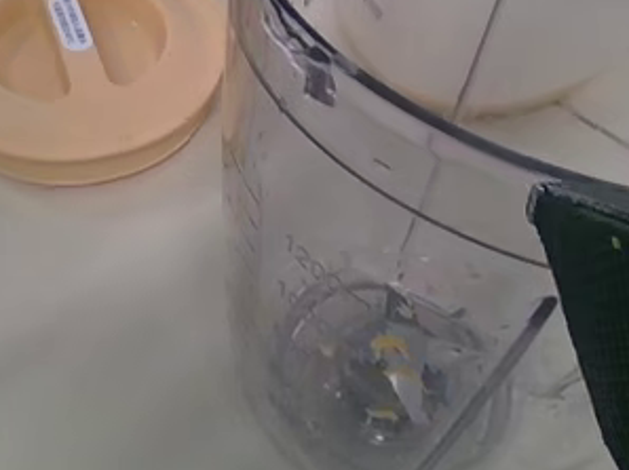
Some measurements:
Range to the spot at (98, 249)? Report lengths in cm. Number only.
28.9
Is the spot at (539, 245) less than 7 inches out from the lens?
yes
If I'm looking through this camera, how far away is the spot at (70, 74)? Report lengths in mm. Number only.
316
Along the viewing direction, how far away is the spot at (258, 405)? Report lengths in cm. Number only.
26.5
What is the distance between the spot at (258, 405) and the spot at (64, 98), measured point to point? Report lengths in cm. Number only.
14.3
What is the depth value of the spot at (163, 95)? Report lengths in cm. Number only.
32.6
